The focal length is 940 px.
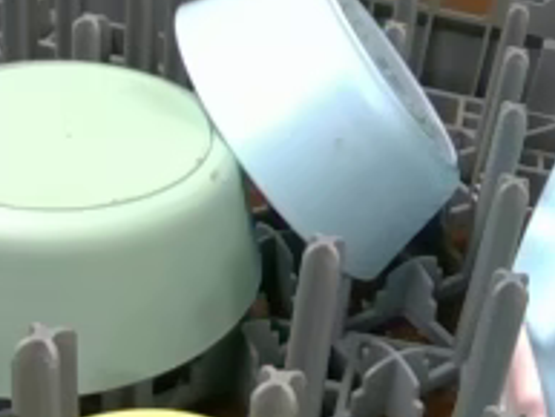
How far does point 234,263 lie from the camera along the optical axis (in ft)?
0.944

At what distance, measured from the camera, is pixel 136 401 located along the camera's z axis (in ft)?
0.958

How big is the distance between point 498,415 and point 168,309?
0.101 m

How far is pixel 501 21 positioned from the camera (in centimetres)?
47.8

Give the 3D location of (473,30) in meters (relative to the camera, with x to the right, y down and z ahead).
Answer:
(0.103, -0.095, 0.486)

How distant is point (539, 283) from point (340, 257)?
0.109 m

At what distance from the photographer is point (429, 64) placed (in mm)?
502

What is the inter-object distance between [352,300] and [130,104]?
0.367 feet

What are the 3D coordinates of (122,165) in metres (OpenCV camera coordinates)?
(-0.041, -0.012, 0.277)

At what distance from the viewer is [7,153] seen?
10.87 inches

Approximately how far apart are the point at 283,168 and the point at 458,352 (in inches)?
3.89

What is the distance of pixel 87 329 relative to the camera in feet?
0.866

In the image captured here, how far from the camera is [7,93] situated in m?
0.301

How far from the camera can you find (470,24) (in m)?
0.484

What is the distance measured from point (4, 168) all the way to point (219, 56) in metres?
0.071

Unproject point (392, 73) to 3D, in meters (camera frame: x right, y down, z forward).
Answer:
(0.040, -0.047, 0.325)

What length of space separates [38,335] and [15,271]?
0.037 meters

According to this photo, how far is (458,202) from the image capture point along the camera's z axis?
430 mm
